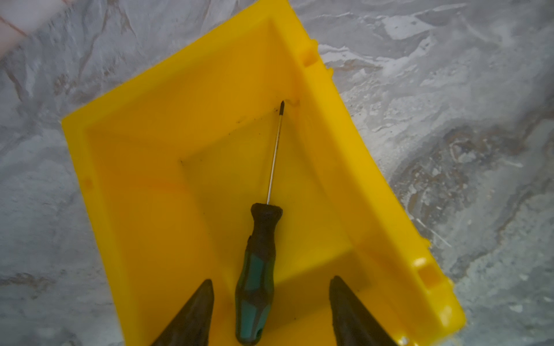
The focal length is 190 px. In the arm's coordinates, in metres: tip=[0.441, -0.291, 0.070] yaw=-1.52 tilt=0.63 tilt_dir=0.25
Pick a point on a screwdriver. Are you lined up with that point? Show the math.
Screwdriver: at (254, 285)
Spot straight below the gripper: (280, 261)
Gap right in the picture ~ -0.013 m
Gap up in the picture ~ -0.007 m
Picture right, in the arm's axes = (cos(yaw), sin(yaw)) = (cos(-1.52), sin(-1.52)) = (0.051, -0.999)
Picture up, in the arm's axes = (-sin(yaw), cos(yaw)) = (0.999, 0.051)
Move = gap right * picture right + gap up * picture up = -0.013 * (0.051, -0.999) + (-0.007) * (0.999, 0.051) = (-0.008, 0.013) m
New position = tip + move = (0.441, -0.291) + (-0.008, 0.013) = (0.433, -0.278) m
Distance to move = sqrt((-0.008)**2 + 0.013**2) = 0.015 m
Lined up (within 0.02 m)? 0.015 < 0.02, so yes
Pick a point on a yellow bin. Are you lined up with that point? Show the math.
Yellow bin: at (172, 142)
Spot straight below the gripper: (280, 261)
Gap right in the picture ~ -0.071 m
Gap up in the picture ~ 0.080 m
Picture right, in the arm's axes = (cos(yaw), sin(yaw)) = (cos(-1.52), sin(-1.52)) = (0.051, -0.999)
Picture up, in the arm's axes = (-sin(yaw), cos(yaw)) = (0.999, 0.051)
Move = gap right * picture right + gap up * picture up = -0.071 * (0.051, -0.999) + 0.080 * (0.999, 0.051) = (0.076, 0.075) m
New position = tip + move = (0.441, -0.291) + (0.076, 0.075) = (0.517, -0.216) m
Distance to move = sqrt(0.076**2 + 0.075**2) = 0.107 m
Lined up (within 0.02 m)? 0.107 >= 0.02, so no
